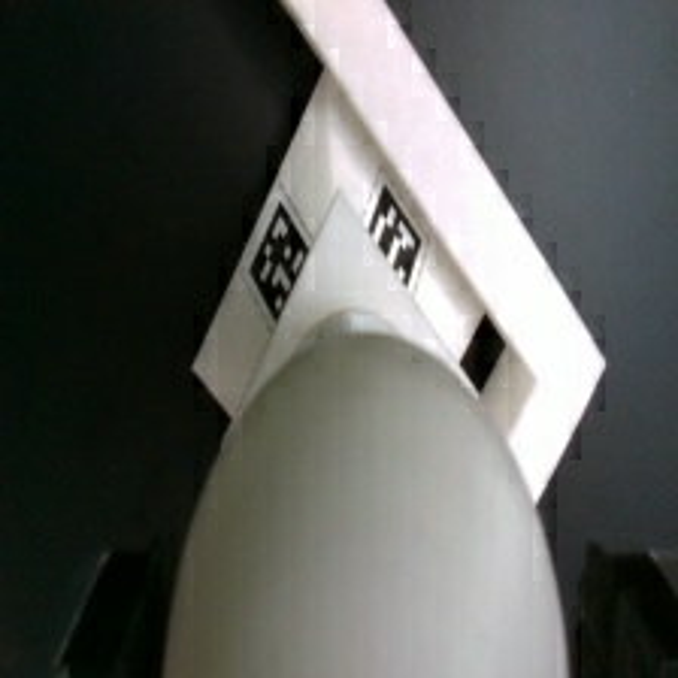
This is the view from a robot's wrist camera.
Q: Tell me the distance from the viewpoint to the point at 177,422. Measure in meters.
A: 0.205
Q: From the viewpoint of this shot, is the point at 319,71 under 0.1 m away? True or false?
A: False
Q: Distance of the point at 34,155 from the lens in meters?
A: 0.187
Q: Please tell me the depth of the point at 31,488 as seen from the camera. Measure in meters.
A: 0.205
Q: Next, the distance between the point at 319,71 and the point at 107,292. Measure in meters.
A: 0.100
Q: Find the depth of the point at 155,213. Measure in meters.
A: 0.193
